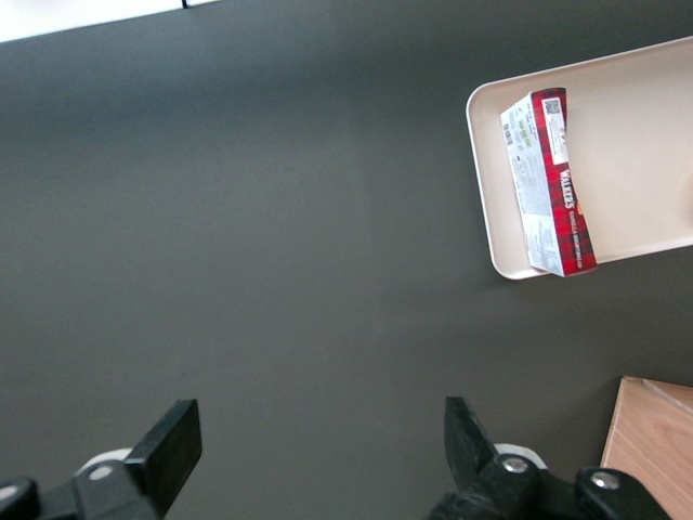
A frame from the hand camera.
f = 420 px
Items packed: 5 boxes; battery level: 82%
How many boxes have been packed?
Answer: 5 boxes have been packed.
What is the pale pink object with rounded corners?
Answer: A tray
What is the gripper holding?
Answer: Nothing
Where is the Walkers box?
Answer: The Walkers box is in the pale pink tray.
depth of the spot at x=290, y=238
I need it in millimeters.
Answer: 595 millimeters
